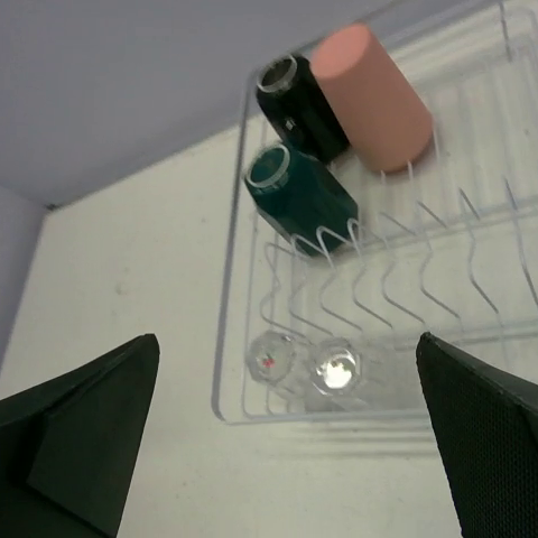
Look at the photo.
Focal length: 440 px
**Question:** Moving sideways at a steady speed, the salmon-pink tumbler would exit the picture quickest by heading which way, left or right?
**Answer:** Right.

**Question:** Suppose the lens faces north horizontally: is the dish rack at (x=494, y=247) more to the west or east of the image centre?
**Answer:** East.

